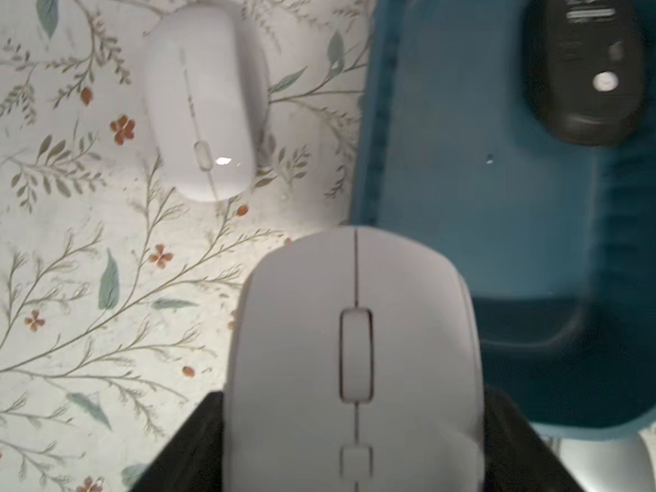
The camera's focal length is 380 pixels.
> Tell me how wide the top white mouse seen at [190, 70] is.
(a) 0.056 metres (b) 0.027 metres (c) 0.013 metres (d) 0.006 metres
a
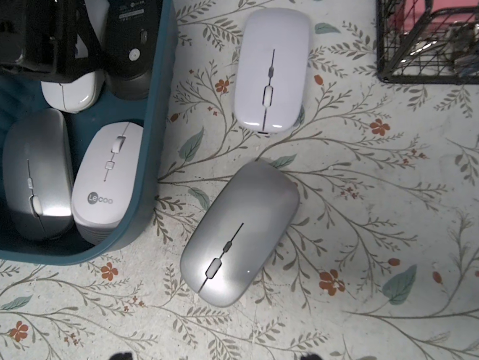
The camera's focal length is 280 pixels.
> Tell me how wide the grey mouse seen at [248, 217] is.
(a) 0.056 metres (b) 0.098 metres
a
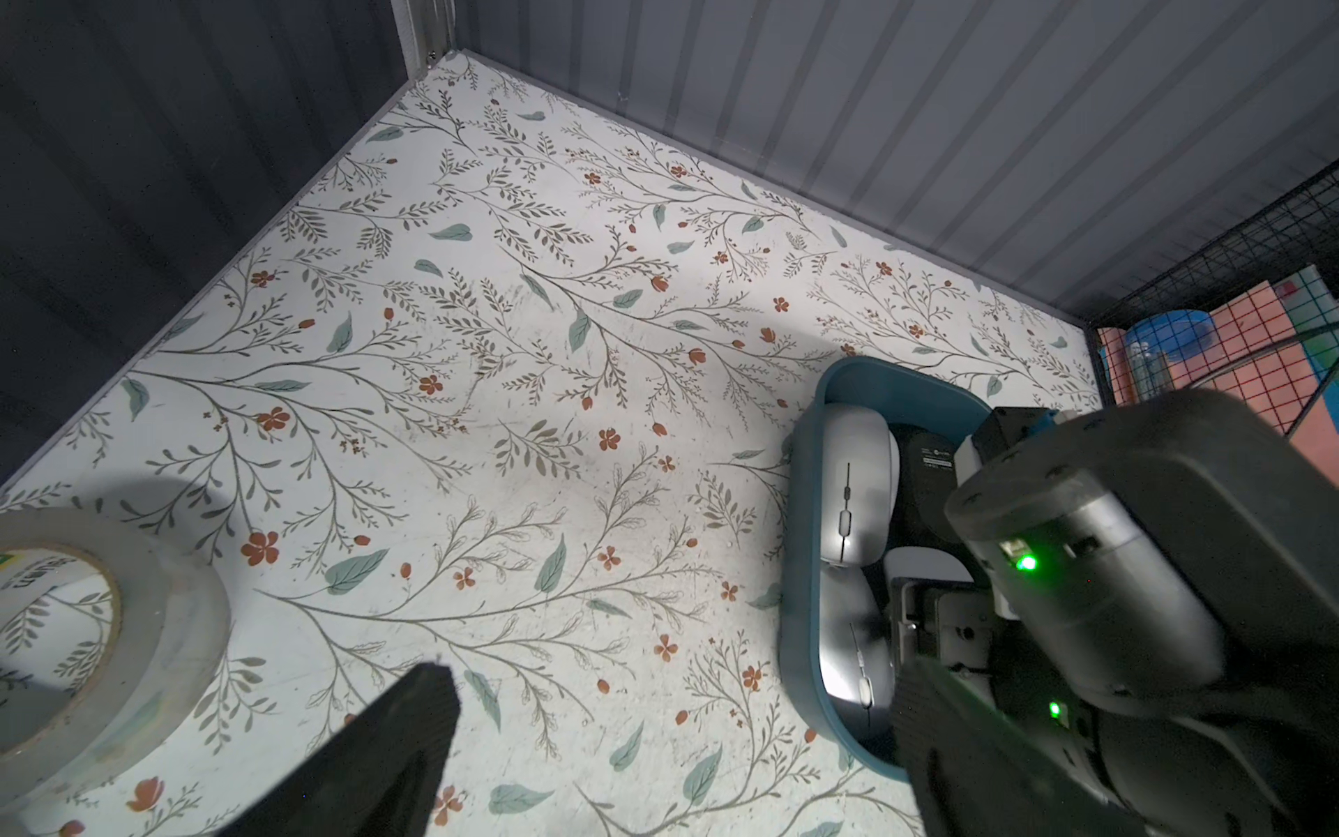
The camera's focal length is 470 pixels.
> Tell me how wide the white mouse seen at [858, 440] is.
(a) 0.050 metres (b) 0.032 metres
a
